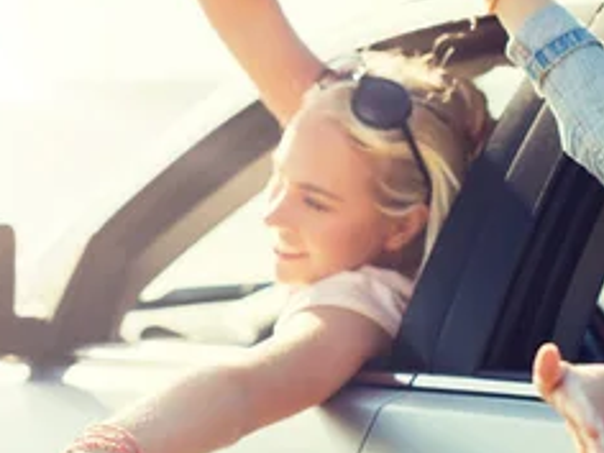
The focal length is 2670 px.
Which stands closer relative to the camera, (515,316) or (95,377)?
(515,316)

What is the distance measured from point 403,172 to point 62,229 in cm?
77

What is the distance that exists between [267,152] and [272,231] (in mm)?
323

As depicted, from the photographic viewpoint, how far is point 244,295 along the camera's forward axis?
4.56 metres

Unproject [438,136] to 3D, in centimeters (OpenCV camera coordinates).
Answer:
(18, -12, 353)

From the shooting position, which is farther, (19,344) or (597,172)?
(19,344)

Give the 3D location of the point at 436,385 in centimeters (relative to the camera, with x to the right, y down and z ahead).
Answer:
(16, 19, 323)

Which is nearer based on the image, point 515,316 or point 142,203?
point 515,316

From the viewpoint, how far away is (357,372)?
134 inches

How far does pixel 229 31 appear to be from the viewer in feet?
13.1

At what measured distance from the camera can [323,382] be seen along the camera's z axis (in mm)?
3346

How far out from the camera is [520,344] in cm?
323

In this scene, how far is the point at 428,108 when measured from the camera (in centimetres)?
354

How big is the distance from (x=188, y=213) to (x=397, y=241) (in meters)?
0.50

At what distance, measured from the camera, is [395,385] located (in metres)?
3.30

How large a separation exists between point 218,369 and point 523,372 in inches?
14.8

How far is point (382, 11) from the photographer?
12.5 ft

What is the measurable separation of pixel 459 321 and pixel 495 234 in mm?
116

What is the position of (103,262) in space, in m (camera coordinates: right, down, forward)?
(-0.30, 0.05, 4.08)

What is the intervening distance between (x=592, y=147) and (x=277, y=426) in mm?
557

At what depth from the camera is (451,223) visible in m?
3.36
